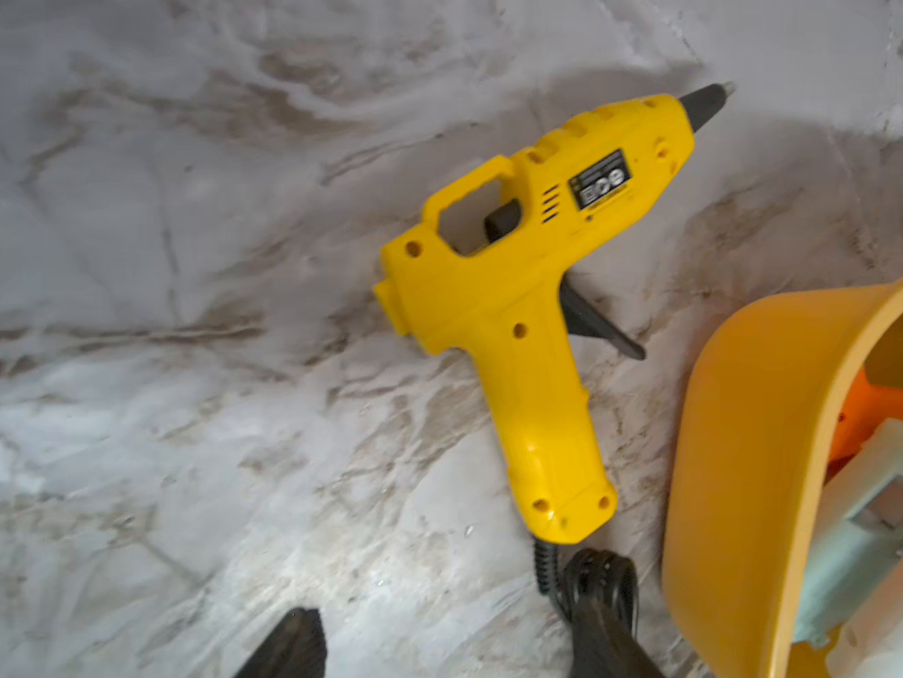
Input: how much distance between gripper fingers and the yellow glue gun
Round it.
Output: 8cm
